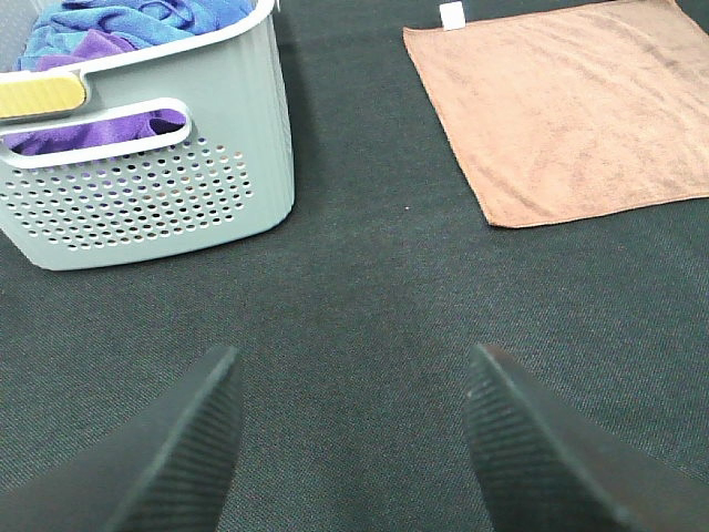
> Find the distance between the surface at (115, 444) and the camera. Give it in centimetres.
7.9
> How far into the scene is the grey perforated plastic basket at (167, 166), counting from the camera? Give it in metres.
0.386
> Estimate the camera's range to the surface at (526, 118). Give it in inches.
22.1
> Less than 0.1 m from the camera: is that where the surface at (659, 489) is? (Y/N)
Y
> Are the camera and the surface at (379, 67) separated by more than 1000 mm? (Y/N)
N
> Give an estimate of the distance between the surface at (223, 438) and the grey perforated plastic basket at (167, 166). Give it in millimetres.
313
